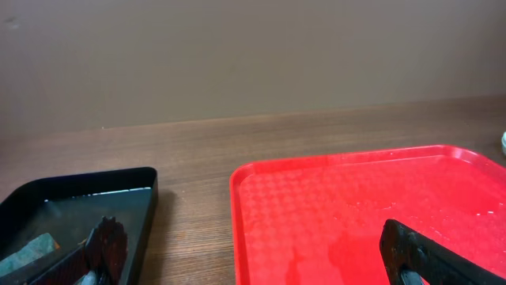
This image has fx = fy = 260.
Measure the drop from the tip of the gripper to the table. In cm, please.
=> The drop is 17.3 centimetres.
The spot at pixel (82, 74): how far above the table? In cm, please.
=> Its height is 12.7 centimetres.
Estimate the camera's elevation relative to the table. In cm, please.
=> The camera is at 24.9 centimetres.
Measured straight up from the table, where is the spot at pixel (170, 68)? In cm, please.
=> It's 12.5 centimetres up.
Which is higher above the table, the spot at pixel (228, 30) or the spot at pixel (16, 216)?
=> The spot at pixel (228, 30) is higher.
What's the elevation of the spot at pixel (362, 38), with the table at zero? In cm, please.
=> It's 16.1 centimetres up.
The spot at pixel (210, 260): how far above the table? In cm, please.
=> It's 0.0 centimetres up.
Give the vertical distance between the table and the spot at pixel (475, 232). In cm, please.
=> Its height is 0.0 centimetres.
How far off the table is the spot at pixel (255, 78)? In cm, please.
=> Its height is 8.9 centimetres.
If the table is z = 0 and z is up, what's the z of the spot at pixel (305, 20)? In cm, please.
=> Its height is 20.3 centimetres.
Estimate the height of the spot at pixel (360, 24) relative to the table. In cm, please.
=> It's 19.0 centimetres up.
